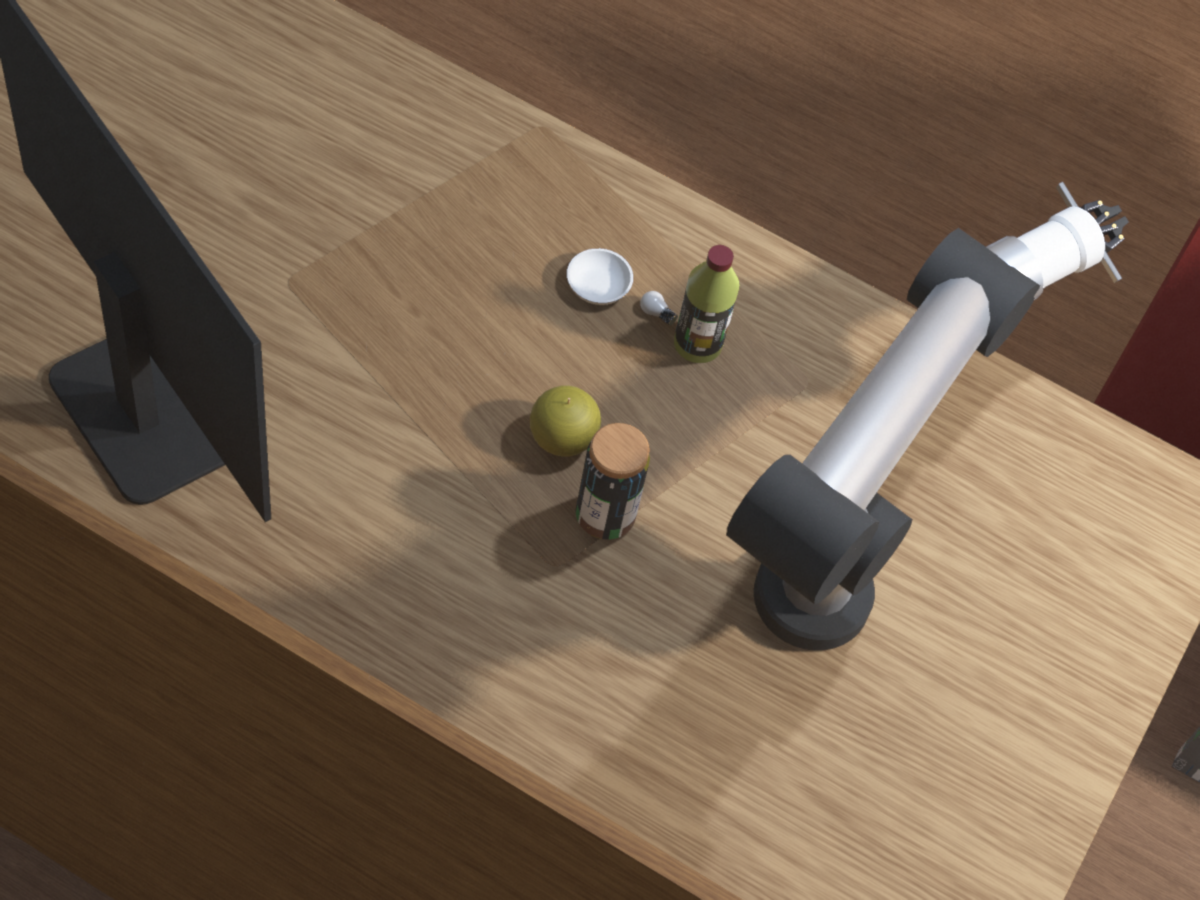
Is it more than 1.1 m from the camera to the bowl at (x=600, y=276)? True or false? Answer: True.
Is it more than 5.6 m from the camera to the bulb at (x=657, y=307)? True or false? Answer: False.
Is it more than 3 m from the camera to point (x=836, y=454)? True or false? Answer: False.
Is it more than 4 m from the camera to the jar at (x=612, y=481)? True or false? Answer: False.
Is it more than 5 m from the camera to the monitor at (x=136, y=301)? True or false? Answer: False.
